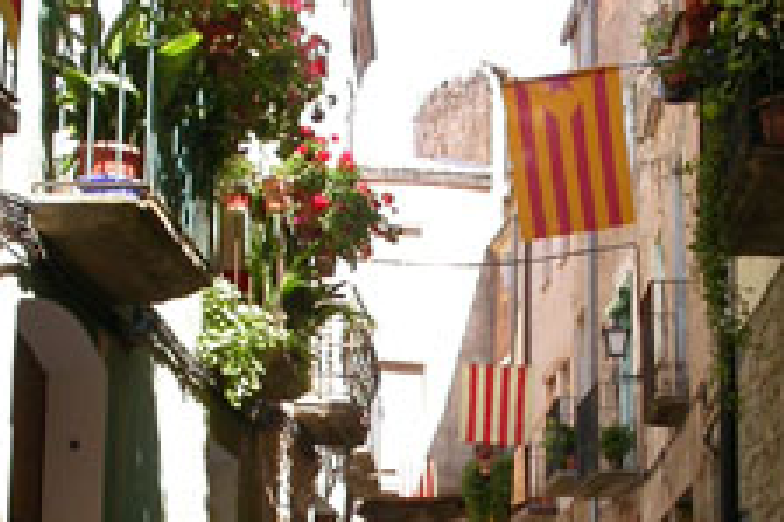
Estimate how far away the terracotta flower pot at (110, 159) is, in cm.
844.9
